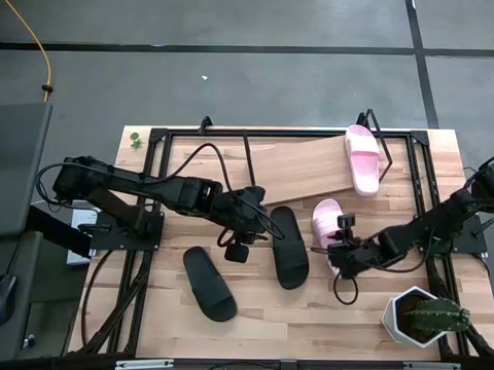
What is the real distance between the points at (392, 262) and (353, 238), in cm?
14.5
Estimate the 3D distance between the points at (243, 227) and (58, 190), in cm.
39.2
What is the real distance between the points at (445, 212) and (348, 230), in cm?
27.4
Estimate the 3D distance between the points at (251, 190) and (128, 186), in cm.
28.0
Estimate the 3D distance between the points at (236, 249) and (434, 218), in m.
0.442
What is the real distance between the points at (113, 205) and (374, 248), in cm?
64.3
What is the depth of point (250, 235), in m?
0.781
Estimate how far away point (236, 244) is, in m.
0.758
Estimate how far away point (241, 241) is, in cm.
78.1
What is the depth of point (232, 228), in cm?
75.3
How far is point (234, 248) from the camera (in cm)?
75.7
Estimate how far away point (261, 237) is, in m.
0.824
